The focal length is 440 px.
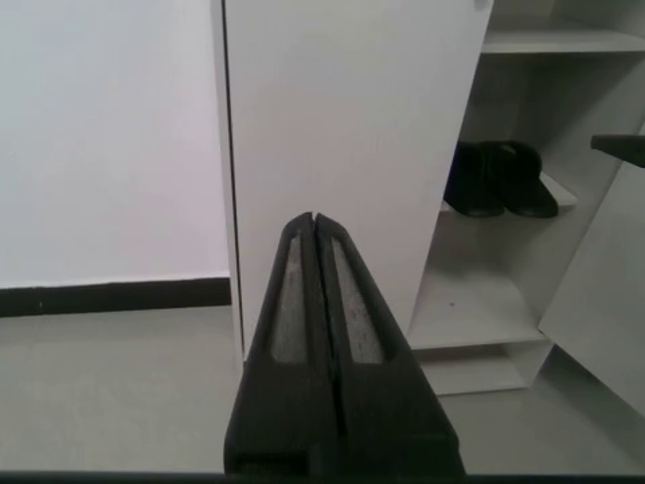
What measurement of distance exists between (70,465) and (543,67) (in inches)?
32.08

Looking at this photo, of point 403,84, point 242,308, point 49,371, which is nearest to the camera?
point 403,84

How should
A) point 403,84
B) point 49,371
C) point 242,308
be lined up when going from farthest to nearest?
point 49,371, point 242,308, point 403,84

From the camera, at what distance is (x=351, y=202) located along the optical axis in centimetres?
44.4

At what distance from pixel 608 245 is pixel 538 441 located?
1.044ft

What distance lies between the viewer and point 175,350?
2.205 feet

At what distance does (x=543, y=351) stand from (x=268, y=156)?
51.3cm

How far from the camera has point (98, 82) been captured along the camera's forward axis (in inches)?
21.10

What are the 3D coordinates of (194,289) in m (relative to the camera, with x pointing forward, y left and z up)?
(0.718, 0.221, -0.082)

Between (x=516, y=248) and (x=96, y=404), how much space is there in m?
0.667

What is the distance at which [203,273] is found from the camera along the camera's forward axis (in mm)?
717

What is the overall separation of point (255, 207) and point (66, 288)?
44.3cm

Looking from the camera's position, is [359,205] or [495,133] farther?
[495,133]

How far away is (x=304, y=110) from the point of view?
380 mm

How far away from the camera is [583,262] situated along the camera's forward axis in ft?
1.812

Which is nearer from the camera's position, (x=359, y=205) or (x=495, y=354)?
(x=359, y=205)

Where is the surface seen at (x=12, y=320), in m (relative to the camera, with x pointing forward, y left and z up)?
(0.669, 0.521, -0.132)

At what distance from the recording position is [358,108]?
0.391 meters

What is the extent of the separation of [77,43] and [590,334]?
2.403 ft

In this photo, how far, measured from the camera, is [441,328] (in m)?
0.632

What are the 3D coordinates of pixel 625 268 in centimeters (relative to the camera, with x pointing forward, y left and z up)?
(50.8, -33.1, -2.9)

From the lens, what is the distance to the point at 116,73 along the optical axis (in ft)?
1.756

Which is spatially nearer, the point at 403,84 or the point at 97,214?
the point at 403,84
